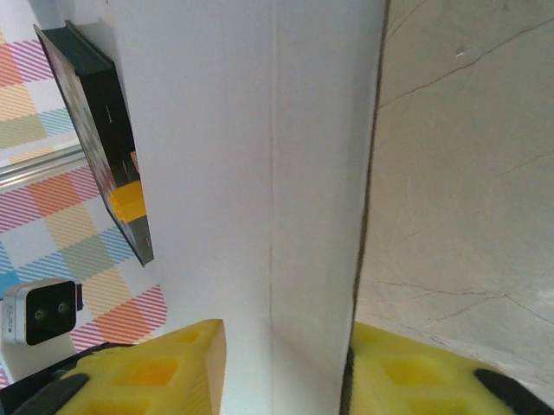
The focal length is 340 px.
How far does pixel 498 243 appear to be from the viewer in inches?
4.55

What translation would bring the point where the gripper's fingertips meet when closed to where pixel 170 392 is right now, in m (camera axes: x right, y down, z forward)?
(-0.019, -0.003, -0.035)

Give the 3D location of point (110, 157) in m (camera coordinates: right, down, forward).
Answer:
(-0.213, -0.067, 0.443)

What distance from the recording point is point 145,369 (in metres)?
0.07

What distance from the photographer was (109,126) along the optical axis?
418mm

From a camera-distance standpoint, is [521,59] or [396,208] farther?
[396,208]

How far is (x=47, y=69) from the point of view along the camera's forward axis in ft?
1.94

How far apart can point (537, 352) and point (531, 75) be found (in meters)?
0.10

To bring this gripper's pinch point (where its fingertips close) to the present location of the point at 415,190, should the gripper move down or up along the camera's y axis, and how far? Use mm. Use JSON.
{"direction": "up", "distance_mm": 42}

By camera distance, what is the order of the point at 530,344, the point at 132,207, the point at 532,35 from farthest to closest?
1. the point at 132,207
2. the point at 530,344
3. the point at 532,35

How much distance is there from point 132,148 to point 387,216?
0.40 metres

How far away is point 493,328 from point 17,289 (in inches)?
11.73

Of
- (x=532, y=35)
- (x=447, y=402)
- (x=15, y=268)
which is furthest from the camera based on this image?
(x=15, y=268)

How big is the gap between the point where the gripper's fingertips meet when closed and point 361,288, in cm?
10.8

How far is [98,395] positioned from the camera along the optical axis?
58 mm

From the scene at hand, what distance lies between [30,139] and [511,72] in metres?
0.87

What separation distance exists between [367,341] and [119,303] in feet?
2.62

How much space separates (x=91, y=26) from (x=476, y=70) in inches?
17.20

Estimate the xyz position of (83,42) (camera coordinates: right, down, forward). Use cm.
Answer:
(-24.0, -21.0, 42.6)

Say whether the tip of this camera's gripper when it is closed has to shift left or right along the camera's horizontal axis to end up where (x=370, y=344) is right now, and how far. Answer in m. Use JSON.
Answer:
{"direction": "right", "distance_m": 0.020}

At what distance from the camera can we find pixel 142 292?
78.5 cm

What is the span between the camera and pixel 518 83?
3.63 inches

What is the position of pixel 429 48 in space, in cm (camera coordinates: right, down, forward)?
(5.0, -5.1, 10.7)

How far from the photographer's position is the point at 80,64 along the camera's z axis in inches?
15.01

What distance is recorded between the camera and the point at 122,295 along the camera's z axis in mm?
769

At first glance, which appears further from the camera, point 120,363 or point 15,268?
point 15,268

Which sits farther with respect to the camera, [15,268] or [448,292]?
[15,268]
